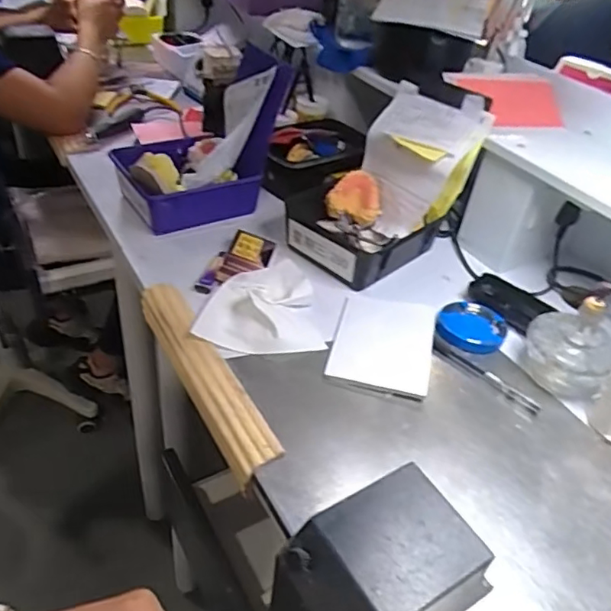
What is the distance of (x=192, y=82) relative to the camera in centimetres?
111.2

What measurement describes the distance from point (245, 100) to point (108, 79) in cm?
45.9

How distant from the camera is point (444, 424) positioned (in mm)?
551

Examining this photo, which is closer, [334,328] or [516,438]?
[516,438]

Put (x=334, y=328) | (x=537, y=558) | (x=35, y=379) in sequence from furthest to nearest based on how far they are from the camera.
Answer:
(x=35, y=379) → (x=334, y=328) → (x=537, y=558)

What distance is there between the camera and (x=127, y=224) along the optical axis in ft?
2.587

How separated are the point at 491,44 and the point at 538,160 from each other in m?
0.203

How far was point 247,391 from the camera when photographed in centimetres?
56.3

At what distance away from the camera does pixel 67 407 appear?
1.405 meters

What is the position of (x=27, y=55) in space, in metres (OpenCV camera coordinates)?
(-0.525, -0.473, 1.057)

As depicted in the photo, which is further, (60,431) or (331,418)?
(60,431)

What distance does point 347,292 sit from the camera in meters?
0.692

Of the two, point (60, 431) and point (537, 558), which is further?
point (60, 431)

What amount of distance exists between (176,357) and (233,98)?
415mm

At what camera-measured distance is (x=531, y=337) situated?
1.944ft

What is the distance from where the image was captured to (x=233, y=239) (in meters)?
0.735

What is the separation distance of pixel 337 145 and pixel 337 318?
0.362 meters

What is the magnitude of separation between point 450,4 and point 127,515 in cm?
117.3

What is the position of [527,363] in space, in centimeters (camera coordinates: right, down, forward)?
(24.9, 6.5, 62.6)

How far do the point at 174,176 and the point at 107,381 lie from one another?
0.833 m

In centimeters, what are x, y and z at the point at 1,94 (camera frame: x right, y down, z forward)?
(-48.5, -33.7, 89.2)

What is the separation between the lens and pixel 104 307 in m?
1.439

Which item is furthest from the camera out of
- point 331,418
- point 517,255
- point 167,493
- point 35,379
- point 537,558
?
point 35,379
